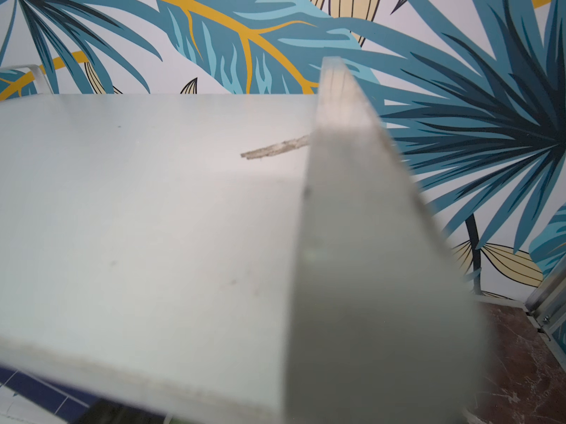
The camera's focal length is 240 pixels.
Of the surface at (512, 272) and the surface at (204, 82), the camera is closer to the surface at (204, 82).
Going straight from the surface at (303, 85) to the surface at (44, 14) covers 43 cm.
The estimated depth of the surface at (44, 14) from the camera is 35 cm.
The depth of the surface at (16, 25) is 36 cm.
